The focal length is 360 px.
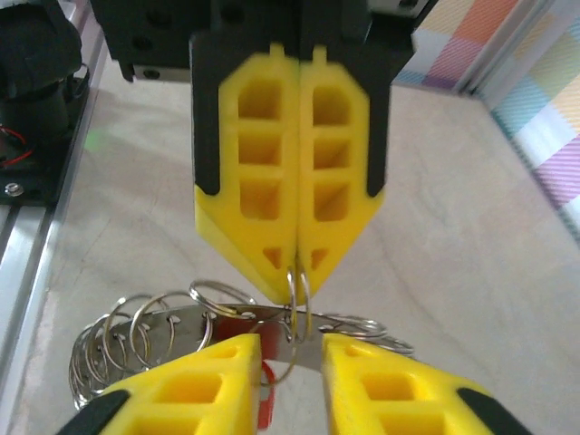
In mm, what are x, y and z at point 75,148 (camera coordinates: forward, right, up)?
(400, -238, 80)

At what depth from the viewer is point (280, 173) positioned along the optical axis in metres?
0.088

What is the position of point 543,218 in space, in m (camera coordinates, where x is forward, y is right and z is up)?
(0.562, 0.410, 0.000)

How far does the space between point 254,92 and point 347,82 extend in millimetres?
24

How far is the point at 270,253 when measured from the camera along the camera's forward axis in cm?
9.1

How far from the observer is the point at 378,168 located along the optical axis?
95mm

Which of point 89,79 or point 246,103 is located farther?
point 89,79

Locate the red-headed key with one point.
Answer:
(268, 406)

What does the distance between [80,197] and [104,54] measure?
0.259 meters

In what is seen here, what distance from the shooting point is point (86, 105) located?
441 mm

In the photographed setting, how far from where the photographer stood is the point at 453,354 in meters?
0.378

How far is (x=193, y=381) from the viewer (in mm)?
71

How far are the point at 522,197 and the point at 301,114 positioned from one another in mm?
626

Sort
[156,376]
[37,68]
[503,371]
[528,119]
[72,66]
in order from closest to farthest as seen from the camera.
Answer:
[156,376], [37,68], [72,66], [503,371], [528,119]

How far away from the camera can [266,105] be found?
0.300 feet

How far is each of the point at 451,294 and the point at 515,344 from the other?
8.8 cm

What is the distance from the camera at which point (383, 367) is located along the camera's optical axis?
7.1cm

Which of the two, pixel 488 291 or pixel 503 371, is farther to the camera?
pixel 488 291
